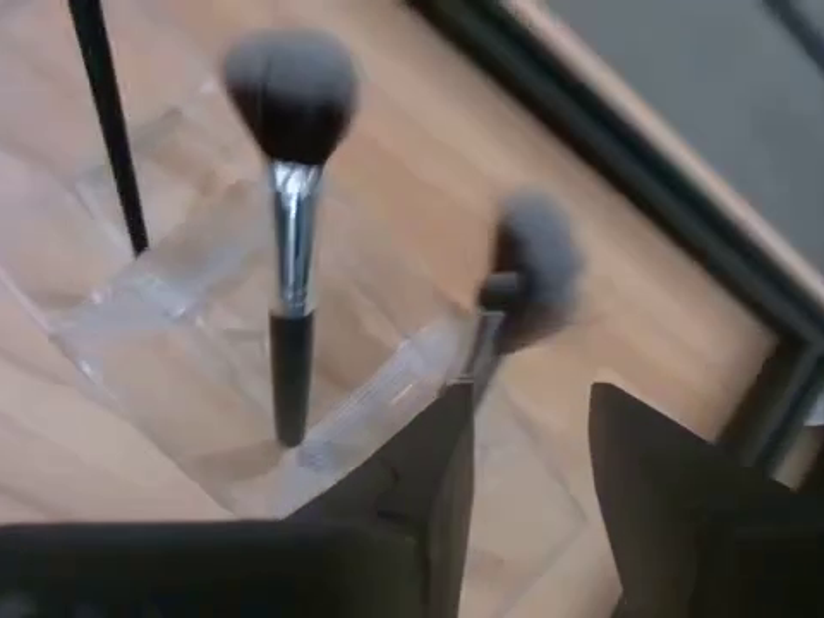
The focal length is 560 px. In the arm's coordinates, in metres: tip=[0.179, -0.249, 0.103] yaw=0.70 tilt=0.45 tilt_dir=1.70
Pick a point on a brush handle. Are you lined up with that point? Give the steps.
Brush handle: at (290, 328)
Where the gripper would land: (433, 362)
Offset right in the image ≈ -0.051 m
Offset up in the image ≈ 0.014 m
Image right, in the arm's axes = (cos(yaw), sin(yaw)) = (cos(0.70), sin(0.70)) = (0.765, 0.644)
Image up, in the arm's axes = (-sin(yaw), cos(yaw)) = (-0.644, 0.765)
Move = offset right × image right + offset up × image up = -0.051 × (0.765, 0.644) + 0.014 × (-0.644, 0.765) = (-0.048, -0.022) m
Target = tip + move = (0.179, -0.249) + (-0.048, -0.022) = (0.131, -0.271) m
Distance to move = √((-0.048)² + (-0.022)²) = 0.053 m
Lined up (within 0.02 m)? 0.053 ≥ 0.02, so no
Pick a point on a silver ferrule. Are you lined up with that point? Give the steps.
Silver ferrule: at (294, 177)
Where the gripper would land: (433, 362)
Offset right in the image ≈ -0.047 m
Offset up in the image ≈ 0.048 m
Image right, in the arm's axes = (cos(yaw), sin(yaw)) = (cos(0.70), sin(0.70)) = (0.765, 0.644)
Image up, in the arm's axes = (-sin(yaw), cos(yaw)) = (-0.644, 0.765)
Move = offset right × image right + offset up × image up = -0.047 × (0.765, 0.644) + 0.048 × (-0.644, 0.765) = (-0.067, 0.006) m
Target = tip + move = (0.179, -0.249) + (-0.067, 0.006) = (0.112, -0.243) m
Distance to move = √((-0.067)² + 0.006²) = 0.067 m
Lined up (within 0.02 m)? 0.067 ≥ 0.02, so no
